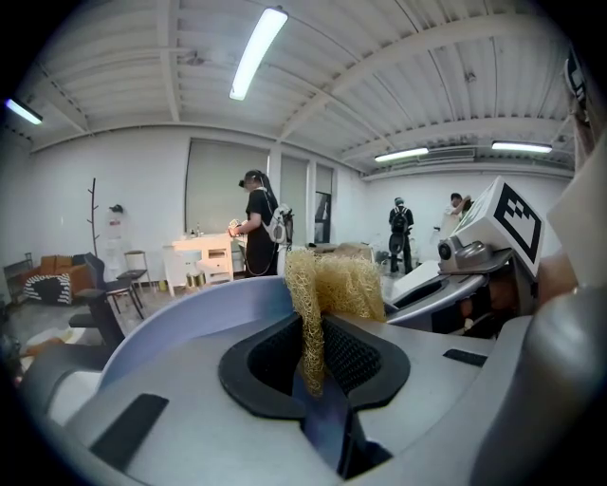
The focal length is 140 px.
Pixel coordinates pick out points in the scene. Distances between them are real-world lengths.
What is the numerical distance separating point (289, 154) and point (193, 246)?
268.2 centimetres

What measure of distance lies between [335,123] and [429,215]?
3208mm

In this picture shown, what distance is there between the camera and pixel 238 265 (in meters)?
2.572

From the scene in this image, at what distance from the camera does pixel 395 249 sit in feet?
9.012

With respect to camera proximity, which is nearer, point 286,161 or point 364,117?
point 364,117

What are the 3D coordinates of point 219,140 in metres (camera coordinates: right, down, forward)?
(-1.679, -1.908, 2.121)

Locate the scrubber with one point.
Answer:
(334, 285)

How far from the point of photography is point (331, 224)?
159.03 inches

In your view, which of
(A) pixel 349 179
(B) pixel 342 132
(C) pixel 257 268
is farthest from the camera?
(A) pixel 349 179

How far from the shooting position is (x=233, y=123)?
1955 mm

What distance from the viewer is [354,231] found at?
4412 mm

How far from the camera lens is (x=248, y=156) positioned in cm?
253.4

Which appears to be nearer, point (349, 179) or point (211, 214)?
point (211, 214)

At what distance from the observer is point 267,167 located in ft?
9.179

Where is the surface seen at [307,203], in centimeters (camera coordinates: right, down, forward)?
(-2.6, -94.8, 345.8)

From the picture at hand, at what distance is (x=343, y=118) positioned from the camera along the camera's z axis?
203.3cm

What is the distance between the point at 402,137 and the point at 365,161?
1667mm

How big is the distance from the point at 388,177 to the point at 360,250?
305.5 cm
